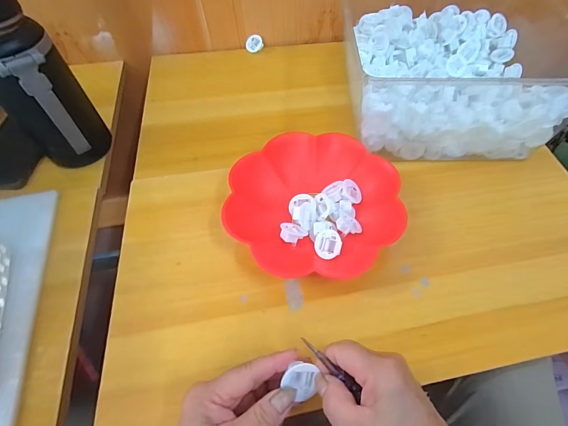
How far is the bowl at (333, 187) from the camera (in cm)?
38.9
